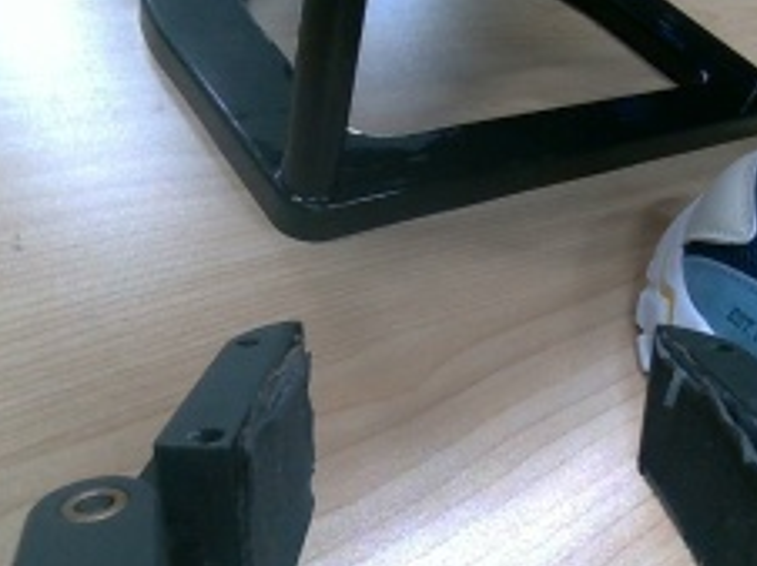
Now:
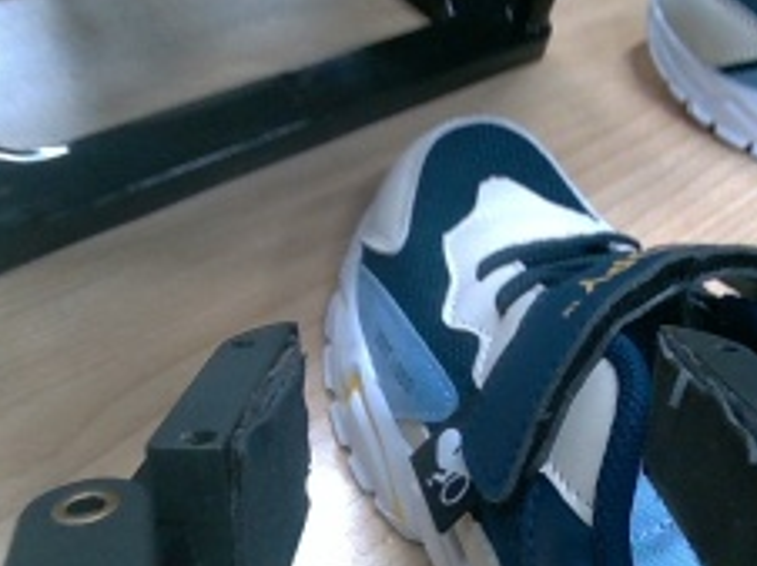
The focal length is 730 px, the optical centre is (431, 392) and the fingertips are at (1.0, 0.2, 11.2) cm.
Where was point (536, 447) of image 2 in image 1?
out of view
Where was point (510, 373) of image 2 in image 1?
out of view
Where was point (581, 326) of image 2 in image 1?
out of view
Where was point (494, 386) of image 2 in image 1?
out of view
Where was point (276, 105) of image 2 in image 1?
[575, 130]
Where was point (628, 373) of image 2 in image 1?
out of view
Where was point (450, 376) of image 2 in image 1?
out of view
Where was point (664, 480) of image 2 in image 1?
out of view
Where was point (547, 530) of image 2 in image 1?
out of view
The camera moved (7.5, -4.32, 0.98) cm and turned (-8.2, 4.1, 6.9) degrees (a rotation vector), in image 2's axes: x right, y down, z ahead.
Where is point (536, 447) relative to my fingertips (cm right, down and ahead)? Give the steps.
In image 1: out of view, so can't triangulate
Depth ≈ 12.4 cm
Right of the camera = (x - centre x) * depth / focal length = (536 - 431) * 12.4 / 730 = 1.8 cm
Down from the camera = (y - centre y) * depth / focal length = (447 - 392) * 12.4 / 730 = 0.9 cm
Offset = (right, down, depth) - fingertips = (1.8, 0.9, 12.4) - (1.0, 0.2, 11.2) = (0.8, 0.7, 1.2) cm
Would the fingertips close on that exact spot? maybe
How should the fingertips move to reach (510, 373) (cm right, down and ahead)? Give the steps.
In image 1: out of view, so can't triangulate
Depth ≈ 13.2 cm
Right of the camera = (x - centre x) * depth / focal length = (510 - 431) * 13.2 / 730 = 1.4 cm
Down from the camera = (y - centre y) * depth / focal length = (373 - 392) * 13.2 / 730 = -0.3 cm
Offset = (right, down, depth) - fingertips = (1.4, -0.3, 13.2) - (1.0, 0.2, 11.2) = (0.4, -0.5, 2.0) cm
Would the fingertips close on that exact spot? no
